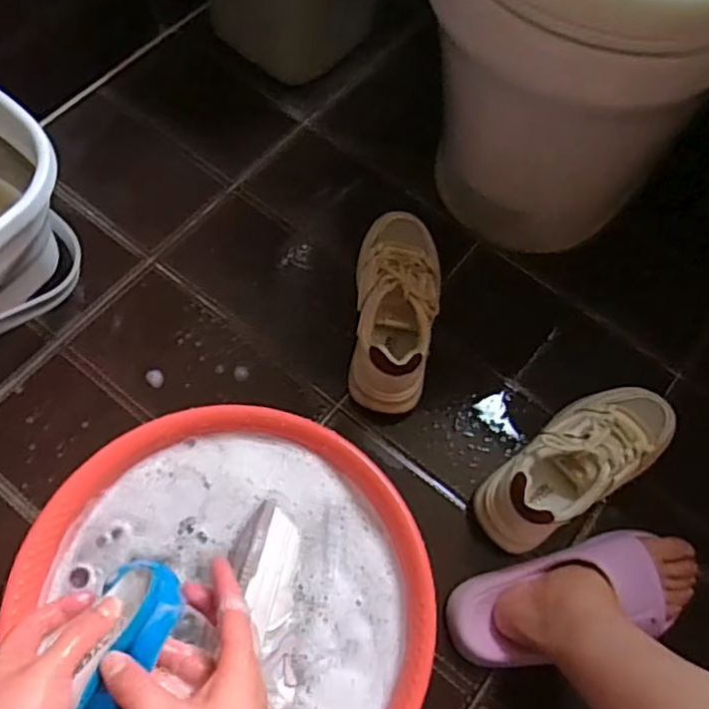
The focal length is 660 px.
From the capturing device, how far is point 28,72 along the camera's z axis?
83.1cm

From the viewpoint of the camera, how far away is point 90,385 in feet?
2.48

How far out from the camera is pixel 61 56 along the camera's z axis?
33.71 inches

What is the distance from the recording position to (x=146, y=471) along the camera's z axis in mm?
635

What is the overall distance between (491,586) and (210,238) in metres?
0.54

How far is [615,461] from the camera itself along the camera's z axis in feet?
2.20

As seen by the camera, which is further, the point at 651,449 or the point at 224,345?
the point at 224,345

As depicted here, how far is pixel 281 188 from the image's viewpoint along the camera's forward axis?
0.91 meters

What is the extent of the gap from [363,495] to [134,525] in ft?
0.71

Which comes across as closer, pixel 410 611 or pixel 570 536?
pixel 410 611

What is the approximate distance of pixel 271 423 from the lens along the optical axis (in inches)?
25.07

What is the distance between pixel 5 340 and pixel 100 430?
159mm

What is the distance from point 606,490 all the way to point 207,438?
0.41 meters

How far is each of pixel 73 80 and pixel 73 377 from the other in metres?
0.41

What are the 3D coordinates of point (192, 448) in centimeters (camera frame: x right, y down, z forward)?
(-15.7, 9.1, 64.3)

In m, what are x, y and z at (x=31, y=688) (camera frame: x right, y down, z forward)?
(-0.176, 0.182, 0.361)

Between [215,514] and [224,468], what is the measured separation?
4.4 cm

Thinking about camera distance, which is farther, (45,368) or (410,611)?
(45,368)

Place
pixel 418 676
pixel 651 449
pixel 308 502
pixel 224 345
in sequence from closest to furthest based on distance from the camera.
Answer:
pixel 418 676, pixel 308 502, pixel 651 449, pixel 224 345

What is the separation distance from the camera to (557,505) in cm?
68.4

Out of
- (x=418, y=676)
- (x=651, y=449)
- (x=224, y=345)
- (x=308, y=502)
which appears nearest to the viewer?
(x=418, y=676)

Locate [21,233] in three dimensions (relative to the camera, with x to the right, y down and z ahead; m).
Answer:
(-0.332, -0.121, 0.665)

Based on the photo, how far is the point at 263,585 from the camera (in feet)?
1.88
